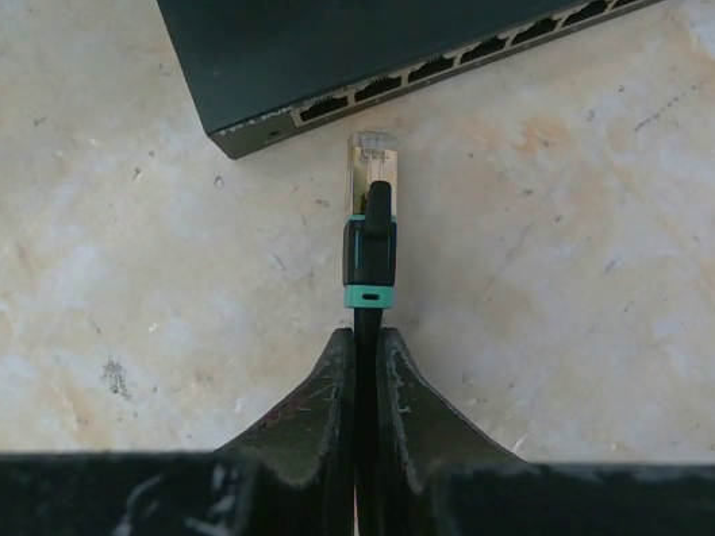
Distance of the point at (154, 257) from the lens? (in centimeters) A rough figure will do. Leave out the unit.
16
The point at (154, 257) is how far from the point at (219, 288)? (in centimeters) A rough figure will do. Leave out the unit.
2
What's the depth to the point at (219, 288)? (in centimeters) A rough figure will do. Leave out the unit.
16
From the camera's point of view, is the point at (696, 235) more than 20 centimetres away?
Nope
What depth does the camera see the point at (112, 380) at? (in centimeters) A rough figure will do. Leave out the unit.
16
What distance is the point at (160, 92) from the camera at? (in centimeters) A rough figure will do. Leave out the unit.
16
